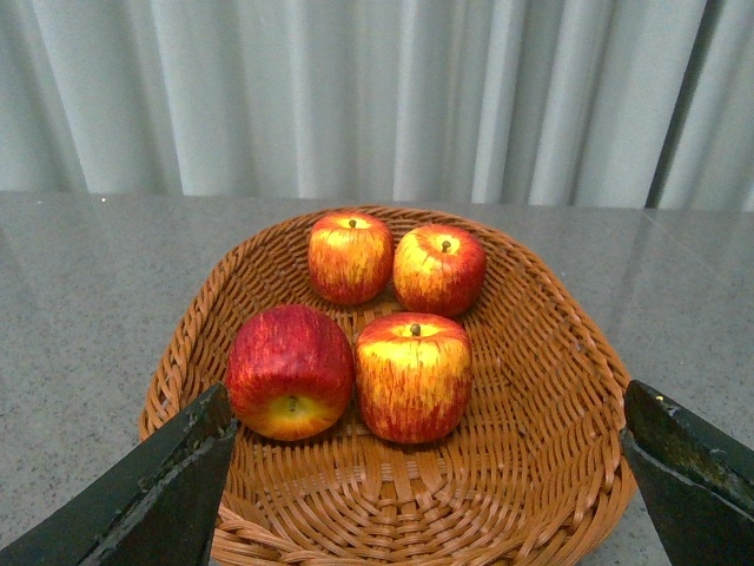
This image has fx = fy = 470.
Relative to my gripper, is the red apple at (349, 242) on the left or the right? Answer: left
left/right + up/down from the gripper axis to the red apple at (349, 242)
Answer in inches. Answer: 1 in to the left and 3 in down
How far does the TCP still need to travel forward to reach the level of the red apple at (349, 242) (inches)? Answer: 10 in
